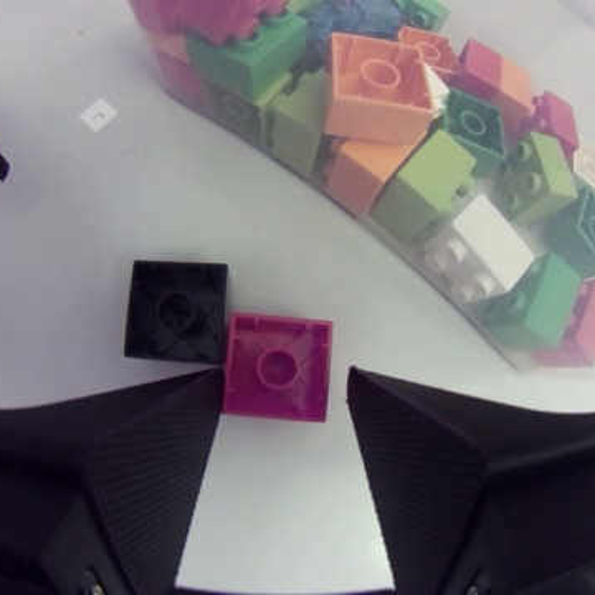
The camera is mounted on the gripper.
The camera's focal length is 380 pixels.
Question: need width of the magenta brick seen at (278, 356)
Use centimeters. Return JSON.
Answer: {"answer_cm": 3.2}

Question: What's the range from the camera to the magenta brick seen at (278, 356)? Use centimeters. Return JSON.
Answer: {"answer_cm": 11.6}

